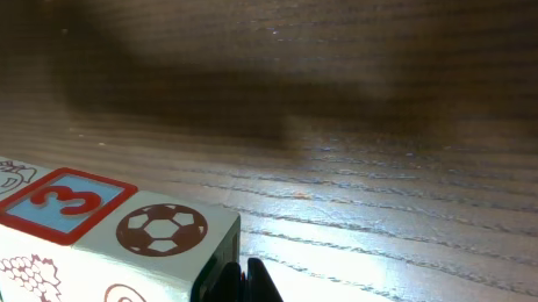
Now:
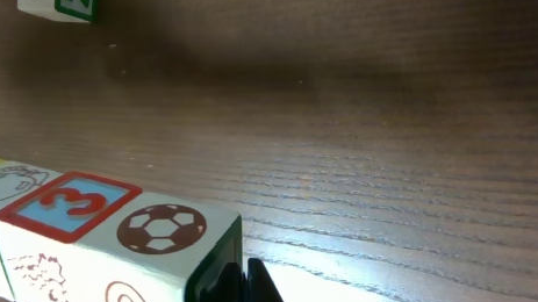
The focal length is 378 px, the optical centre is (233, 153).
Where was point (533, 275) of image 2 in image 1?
out of view
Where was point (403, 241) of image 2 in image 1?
[405, 230]
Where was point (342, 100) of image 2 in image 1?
[327, 55]
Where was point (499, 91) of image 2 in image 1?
[535, 34]
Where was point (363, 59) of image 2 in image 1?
[353, 0]
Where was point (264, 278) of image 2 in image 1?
on the gripper
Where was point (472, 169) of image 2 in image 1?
[495, 139]
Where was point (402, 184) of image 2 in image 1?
[404, 160]
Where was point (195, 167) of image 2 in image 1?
[153, 145]
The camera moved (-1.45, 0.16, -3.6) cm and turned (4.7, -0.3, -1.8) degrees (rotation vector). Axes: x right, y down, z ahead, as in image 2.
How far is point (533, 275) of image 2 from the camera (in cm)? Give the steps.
In image 1: out of view, so can't triangulate
Depth ≈ 14.7 cm
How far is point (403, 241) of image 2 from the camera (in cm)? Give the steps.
In image 1: (405, 230)
Lens distortion: small
Corrected for the turn = (405, 230) rotated by (-4.7, 0.3, 1.8) degrees = (408, 269)
Shift in y = 269 - 241 = 28 px
Pixels from centre = 269 - 153 = 116 px
Depth = (focal length * move down - pixels from centre * move ahead) / shift = (378 * 0.16 - 116 * (-3.6)) / 28 = (60.48 - (-417.6)) / 28 = 478.08 / 28 = 17.1 cm
